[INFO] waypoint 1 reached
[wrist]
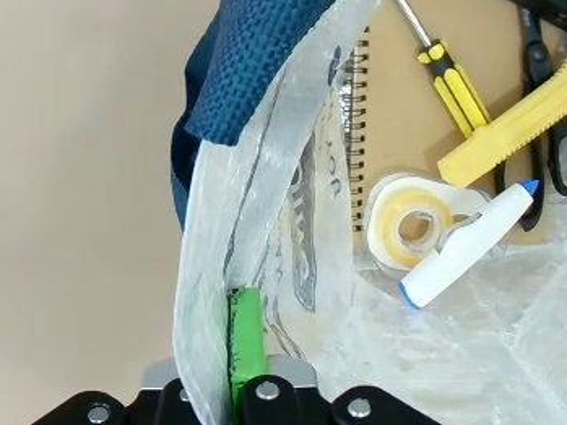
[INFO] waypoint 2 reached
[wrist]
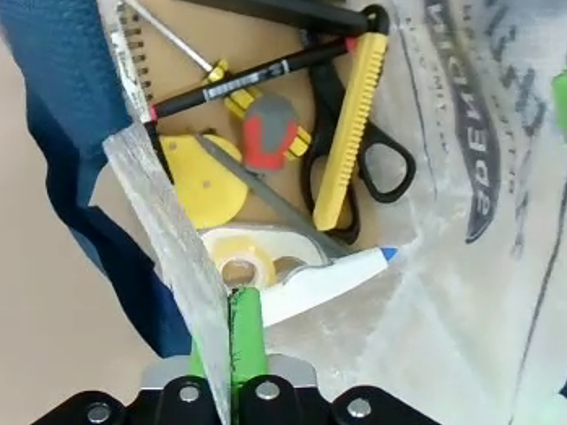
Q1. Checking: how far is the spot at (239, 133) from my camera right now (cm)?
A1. 38.3 cm

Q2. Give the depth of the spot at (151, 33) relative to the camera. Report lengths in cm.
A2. 35.9 cm

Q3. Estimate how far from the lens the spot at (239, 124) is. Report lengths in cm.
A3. 38.1 cm

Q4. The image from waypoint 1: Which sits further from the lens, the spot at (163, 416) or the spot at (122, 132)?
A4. the spot at (122, 132)

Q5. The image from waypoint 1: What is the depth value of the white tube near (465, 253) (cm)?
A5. 34.4 cm

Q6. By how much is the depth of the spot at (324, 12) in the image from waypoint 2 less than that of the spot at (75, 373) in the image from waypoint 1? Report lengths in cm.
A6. 6.6 cm

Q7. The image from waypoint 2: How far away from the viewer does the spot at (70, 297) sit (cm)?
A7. 39.0 cm

